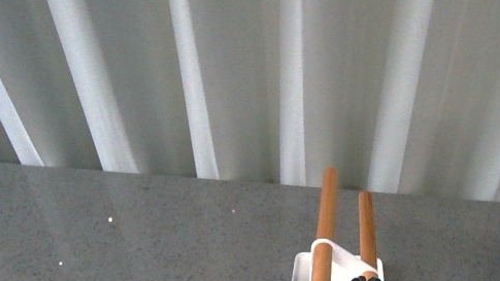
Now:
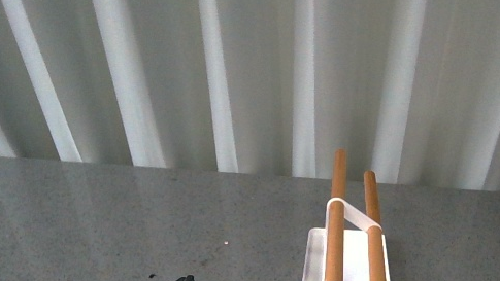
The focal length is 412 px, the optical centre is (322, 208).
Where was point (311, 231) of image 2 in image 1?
[298, 256]
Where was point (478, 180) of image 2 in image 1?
[489, 190]
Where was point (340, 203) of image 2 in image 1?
[328, 246]
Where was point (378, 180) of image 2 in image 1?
[376, 192]
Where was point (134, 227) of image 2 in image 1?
[95, 250]
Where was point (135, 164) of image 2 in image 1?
[104, 168]
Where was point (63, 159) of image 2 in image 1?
[23, 162]
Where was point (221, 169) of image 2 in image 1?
[200, 175]
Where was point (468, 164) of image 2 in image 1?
[477, 172]
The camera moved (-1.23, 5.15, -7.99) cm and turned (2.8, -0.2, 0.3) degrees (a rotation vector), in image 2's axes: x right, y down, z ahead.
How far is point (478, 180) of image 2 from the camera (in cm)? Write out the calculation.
In image 1: (489, 190)
Lens distortion: small
With the camera's turn undone = (489, 190) rotated by (-2.8, 0.2, -0.3) degrees = (490, 209)
Parallax in y = 209 - 180 = 29 px
Pixels from centre = 209 - 208 = 1 px
Depth = (focal length * move down - pixels from centre * move ahead) / parallax = (412 * 5.15 - 1 * (-7.99)) / 29 = (2121.8 - (-7.99)) / 29 = 2129.79 / 29 = 73.4 cm
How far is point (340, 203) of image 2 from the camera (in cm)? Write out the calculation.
In image 1: (328, 246)
Lens distortion: small
With the camera's turn undone = (328, 246) rotated by (-2.8, 0.2, -0.3) degrees = (330, 266)
Parallax in y = 266 - 203 = 63 px
Pixels from centre = 266 - 208 = 58 px
Depth = (focal length * move down - pixels from centre * move ahead) / parallax = (412 * 5.15 - 58 * (-7.99)) / 63 = (2121.8 - (-463.42)) / 63 = 2585.22 / 63 = 41.0 cm
